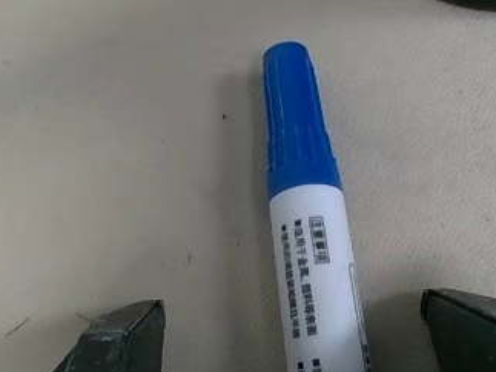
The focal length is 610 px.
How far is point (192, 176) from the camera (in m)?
0.127
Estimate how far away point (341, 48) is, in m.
0.134
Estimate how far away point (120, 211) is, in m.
0.127
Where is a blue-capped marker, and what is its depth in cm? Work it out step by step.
Location: (320, 323)
Opposite edges: (283, 333), (362, 324)
Size in the image = sqrt((362 - 283)**2 + (333 - 324)**2) = 80 px
Actual size ~ 1.3 cm
Depth = focal length * actual size / size in the image = 610 * 1.3 / 80 = 9.9 cm
